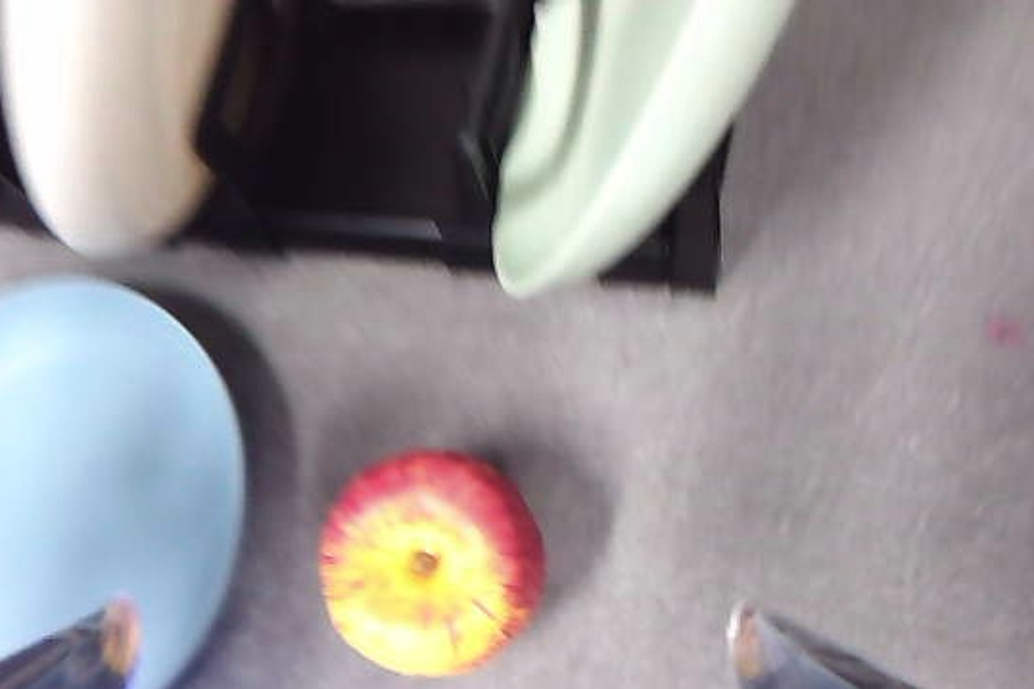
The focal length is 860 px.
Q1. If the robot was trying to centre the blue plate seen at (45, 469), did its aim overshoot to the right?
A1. yes

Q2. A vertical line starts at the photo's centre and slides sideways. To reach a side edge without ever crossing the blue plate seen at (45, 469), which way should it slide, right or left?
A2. right

